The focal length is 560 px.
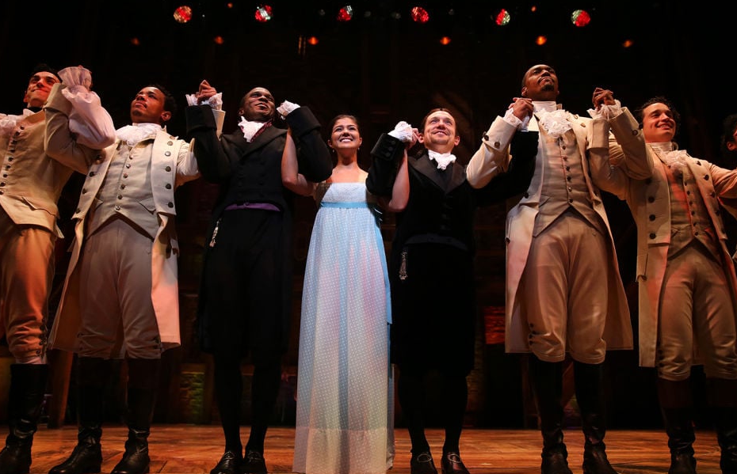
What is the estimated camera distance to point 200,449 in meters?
3.70

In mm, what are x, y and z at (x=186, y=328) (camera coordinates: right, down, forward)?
(-2130, 1076, 6562)

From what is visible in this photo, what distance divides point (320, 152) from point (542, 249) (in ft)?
3.71

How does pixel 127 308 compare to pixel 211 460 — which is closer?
pixel 127 308

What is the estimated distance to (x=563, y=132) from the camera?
2811 mm

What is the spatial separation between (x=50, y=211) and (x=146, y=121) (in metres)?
0.69

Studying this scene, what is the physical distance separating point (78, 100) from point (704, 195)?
10.3 ft

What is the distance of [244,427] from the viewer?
19.0ft

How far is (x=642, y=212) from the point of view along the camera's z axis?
2.96m

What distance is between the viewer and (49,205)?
2.77 m

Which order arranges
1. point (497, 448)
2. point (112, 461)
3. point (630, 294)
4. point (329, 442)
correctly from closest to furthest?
point (329, 442) < point (112, 461) < point (497, 448) < point (630, 294)

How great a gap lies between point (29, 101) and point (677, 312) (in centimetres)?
351

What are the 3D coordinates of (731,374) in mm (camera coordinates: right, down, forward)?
(1742, 663, 2713)

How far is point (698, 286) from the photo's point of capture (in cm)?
278

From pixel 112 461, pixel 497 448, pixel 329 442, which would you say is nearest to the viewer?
pixel 329 442

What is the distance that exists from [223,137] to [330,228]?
71 cm

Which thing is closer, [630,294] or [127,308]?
[127,308]

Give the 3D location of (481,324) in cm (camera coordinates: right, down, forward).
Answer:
(137, 106, 685)

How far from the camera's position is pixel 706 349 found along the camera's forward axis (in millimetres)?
2757

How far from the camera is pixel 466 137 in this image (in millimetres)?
6946

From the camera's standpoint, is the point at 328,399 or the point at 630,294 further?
the point at 630,294

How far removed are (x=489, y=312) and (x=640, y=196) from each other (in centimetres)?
402

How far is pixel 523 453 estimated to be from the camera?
11.9 feet
